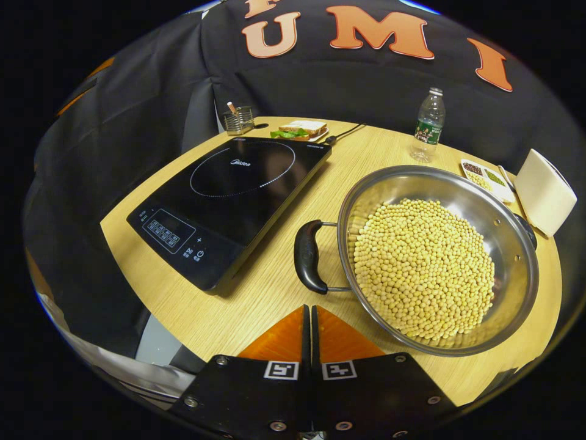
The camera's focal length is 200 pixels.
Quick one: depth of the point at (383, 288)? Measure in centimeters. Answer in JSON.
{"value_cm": 18.5}
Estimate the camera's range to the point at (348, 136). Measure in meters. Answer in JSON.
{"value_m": 0.519}
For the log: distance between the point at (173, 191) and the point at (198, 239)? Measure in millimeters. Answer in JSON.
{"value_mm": 146}
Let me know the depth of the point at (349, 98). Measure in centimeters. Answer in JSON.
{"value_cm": 60.0}
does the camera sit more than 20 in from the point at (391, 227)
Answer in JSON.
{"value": false}
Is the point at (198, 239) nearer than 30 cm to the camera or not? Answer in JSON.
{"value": true}
